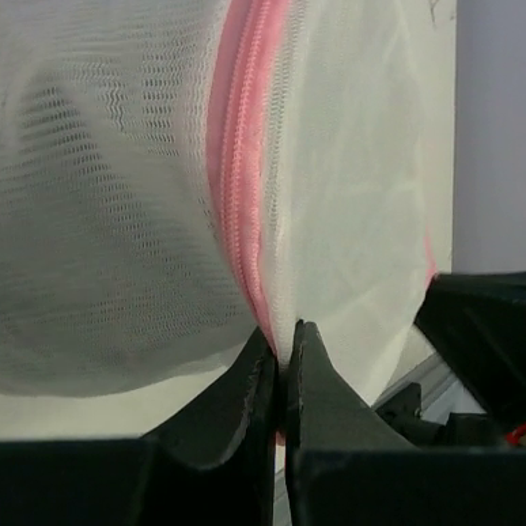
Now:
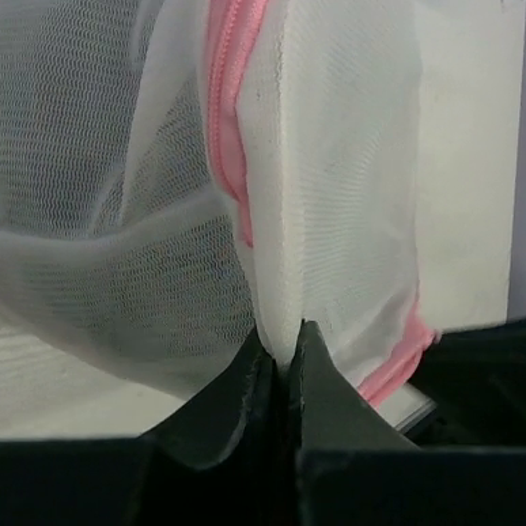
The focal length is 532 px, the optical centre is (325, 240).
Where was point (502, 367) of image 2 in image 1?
moved
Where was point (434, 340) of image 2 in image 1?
moved
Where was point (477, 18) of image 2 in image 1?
[411, 34]
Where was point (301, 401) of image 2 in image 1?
on the gripper
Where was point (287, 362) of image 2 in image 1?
on the gripper
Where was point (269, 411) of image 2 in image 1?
on the gripper
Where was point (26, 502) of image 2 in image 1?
on the gripper
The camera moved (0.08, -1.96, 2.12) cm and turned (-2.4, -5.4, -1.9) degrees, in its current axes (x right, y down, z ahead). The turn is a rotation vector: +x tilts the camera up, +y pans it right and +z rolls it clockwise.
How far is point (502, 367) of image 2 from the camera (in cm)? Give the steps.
Match in image 1: it moved, so can't triangulate
Depth ≈ 20.6 cm
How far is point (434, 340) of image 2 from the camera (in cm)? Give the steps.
Match in image 1: it moved, so can't triangulate
Depth ≈ 21.1 cm
